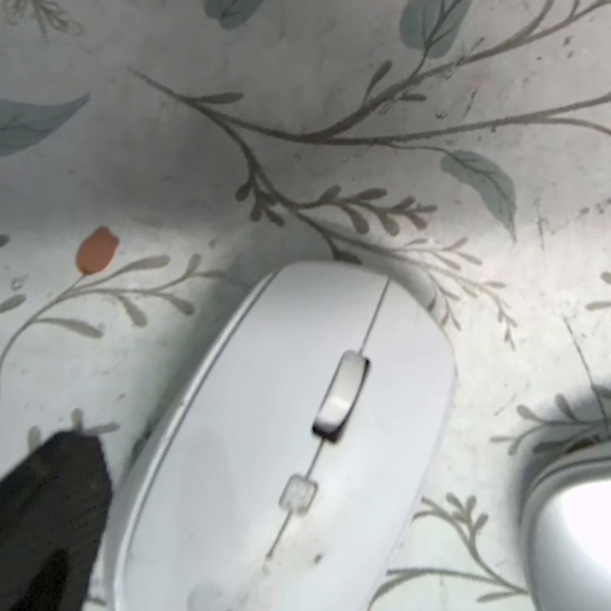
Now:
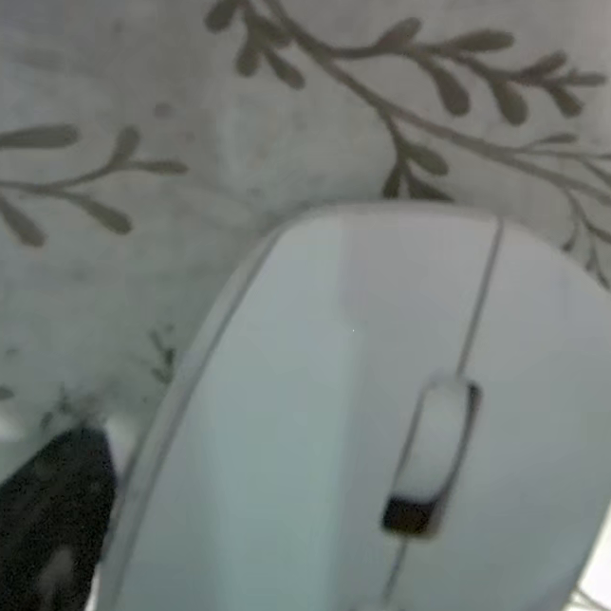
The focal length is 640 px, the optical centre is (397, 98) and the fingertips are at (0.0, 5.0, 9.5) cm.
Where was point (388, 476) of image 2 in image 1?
[316, 405]
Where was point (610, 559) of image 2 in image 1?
[501, 537]
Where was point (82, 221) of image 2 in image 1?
[167, 309]
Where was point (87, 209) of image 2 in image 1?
[171, 301]
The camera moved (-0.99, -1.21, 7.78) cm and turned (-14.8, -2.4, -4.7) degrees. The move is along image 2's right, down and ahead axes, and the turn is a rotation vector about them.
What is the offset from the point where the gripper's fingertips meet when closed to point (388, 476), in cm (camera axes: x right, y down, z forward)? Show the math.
Same point in image 1: (316, 405)
Lens distortion: small
Without the rotation = (316, 405) rotated by (14.8, 2.4, 4.7) degrees = (332, 214)
Disparity in y = 214 - 476 = -262 px
Pixels from centre = 214 - 98 = 116 px
Depth = (focal length × move down - pixels from centre × move ahead) / disparity = (640 × (-1.21) - 116 × 7.78) / (-262) = (-774.4 - 902.48) / (-262) = -1676.88 / (-262) = 6.4 cm
Right of the camera ≈ -0.1 cm
Down from the camera ≈ 3.6 cm
From the fingertips = (right, down, depth) - fingertips = (-0.1, 3.6, 6.4) - (0.0, 5.0, 9.5) = (-0.1, -1.4, -3.1) cm
Between the fingers? no
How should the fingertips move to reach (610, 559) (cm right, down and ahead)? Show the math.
Same point in image 1: (501, 537)
Lens distortion: small
Without the rotation = (501, 537) rotated by (14.8, 2.4, 4.7) degrees = (488, 335)
Disparity in y = 335 - 559 = -224 px
Pixels from centre = 335 - 98 = 237 px
Depth = (focal length × move down - pixels from centre × move ahead) / disparity = (640 × (-1.21) - 237 × 7.78) / (-224) = (-774.4 - 1843.86) / (-224) = -2618.26 / (-224) = 11.7 cm
Right of the camera ≈ 3.9 cm
Down from the camera ≈ 7.9 cm
From the fingertips = (right, down, depth) - fingertips = (3.9, 7.9, 11.7) - (0.0, 5.0, 9.5) = (3.9, 2.9, 2.2) cm
Between the fingers? no
